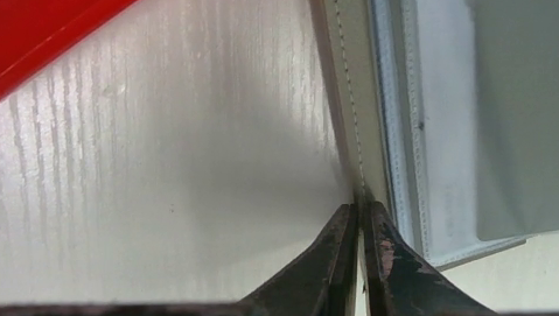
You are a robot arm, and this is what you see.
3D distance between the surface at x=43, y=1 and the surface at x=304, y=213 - 3 inches
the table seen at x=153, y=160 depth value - 5 inches
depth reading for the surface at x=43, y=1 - 3 inches
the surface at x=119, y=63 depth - 5 inches
